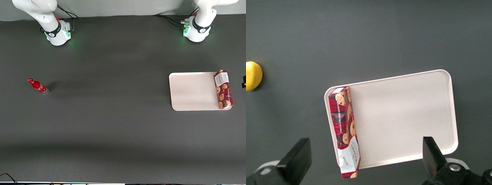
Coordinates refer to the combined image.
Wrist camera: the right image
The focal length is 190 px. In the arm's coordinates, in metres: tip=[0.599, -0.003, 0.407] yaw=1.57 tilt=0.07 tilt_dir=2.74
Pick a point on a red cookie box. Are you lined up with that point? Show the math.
Red cookie box: at (344, 128)
Spot straight below the gripper: (370, 81)
Offset right in the image ≈ -0.066 m
Offset up in the image ≈ -0.105 m
Image right, in the arm's axes = (cos(yaw), sin(yaw)) = (cos(1.57), sin(1.57)) = (0.001, 1.000)
Image up, in the arm's axes = (-sin(yaw), cos(yaw)) = (-1.000, 0.001)
Move = offset right · image right + offset up · image up = -0.066 · (0.001, 1.000) + (-0.105) · (-1.000, 0.001) = (0.105, -0.066) m
New position = tip + move = (0.599, -0.003) + (0.105, -0.066) = (0.704, -0.069) m
Length of the move = √(0.105² + (-0.066)²) = 0.124 m
Lined up (within 0.02 m)? 0.124 ≥ 0.02, so no
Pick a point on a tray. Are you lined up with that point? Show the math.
Tray: at (403, 118)
Spot straight below the gripper: (370, 81)
Offset right in the image ≈ 0.092 m
Offset up in the image ≈ -0.112 m
Image right, in the arm's axes = (cos(yaw), sin(yaw)) = (cos(1.57), sin(1.57)) = (0.001, 1.000)
Image up, in the arm's axes = (-sin(yaw), cos(yaw)) = (-1.000, 0.001)
Move = offset right · image right + offset up · image up = 0.092 · (0.001, 1.000) + (-0.112) · (-1.000, 0.001) = (0.112, 0.092) m
New position = tip + move = (0.599, -0.003) + (0.112, 0.092) = (0.711, 0.089) m
Length of the move = √(0.112² + 0.092²) = 0.145 m
Lined up (within 0.02 m)? 0.145 ≥ 0.02, so no
